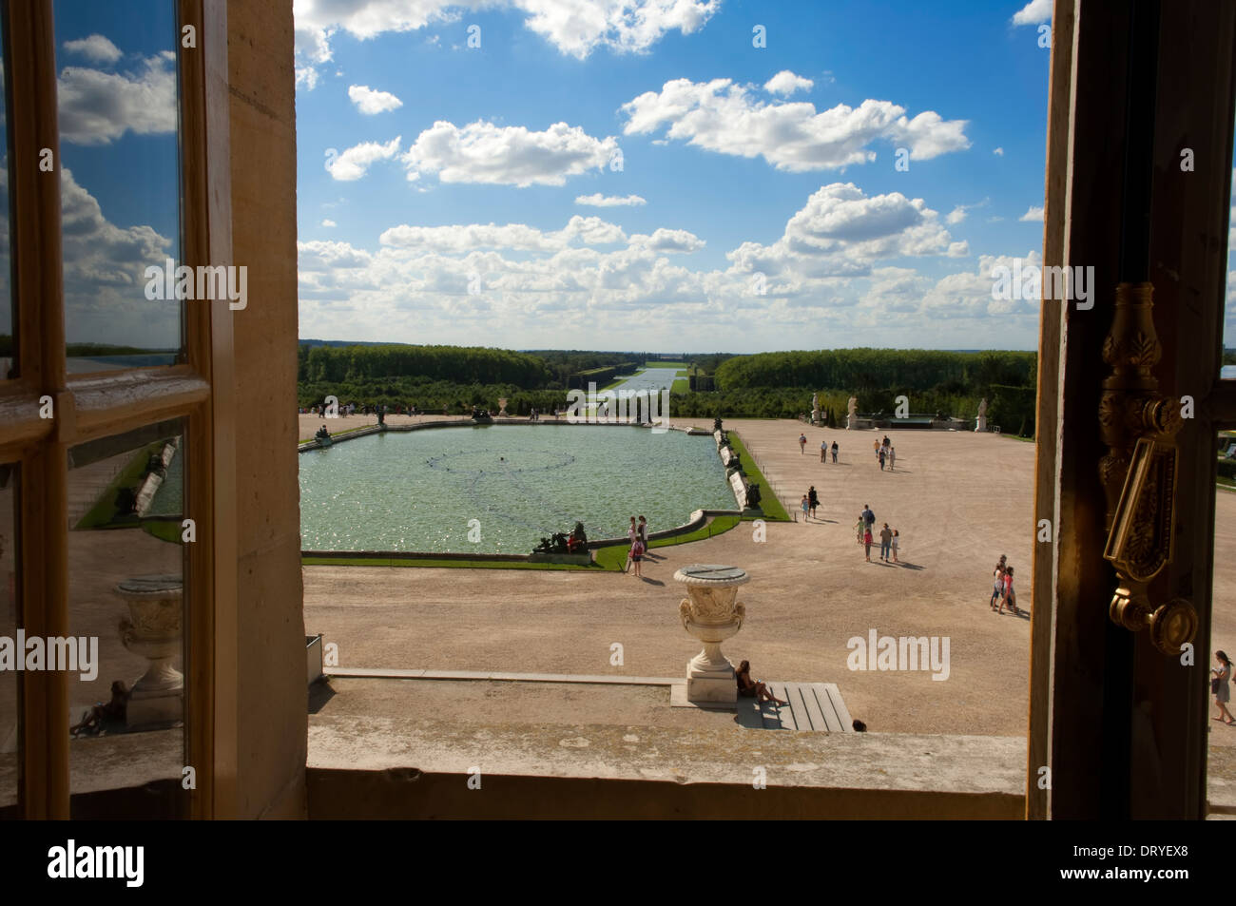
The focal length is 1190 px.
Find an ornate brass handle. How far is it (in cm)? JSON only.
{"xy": [1140, 472], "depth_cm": 142.2}
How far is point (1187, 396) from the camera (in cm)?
145.6
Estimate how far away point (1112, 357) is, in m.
1.46
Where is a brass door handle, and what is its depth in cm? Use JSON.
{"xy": [1148, 547], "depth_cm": 143.0}
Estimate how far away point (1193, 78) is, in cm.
143.9
